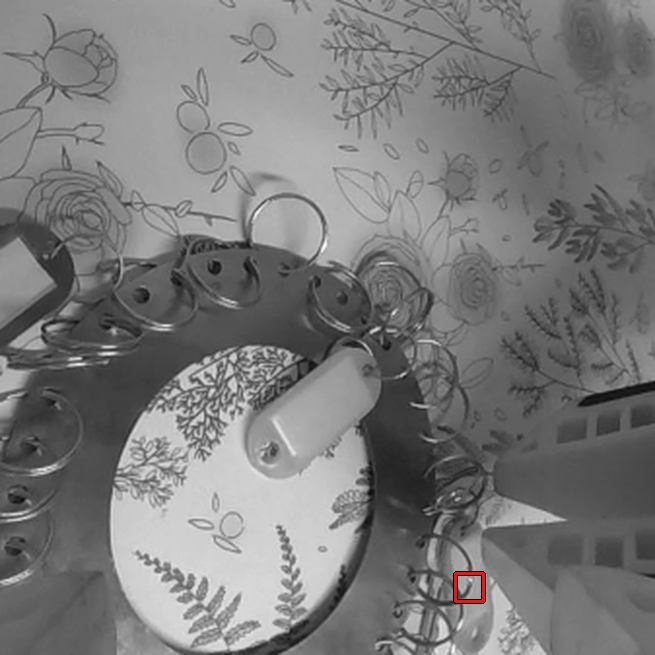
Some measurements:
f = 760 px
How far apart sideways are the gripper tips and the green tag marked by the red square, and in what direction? Right by 0.05m
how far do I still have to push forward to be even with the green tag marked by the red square Roughly 0.13m
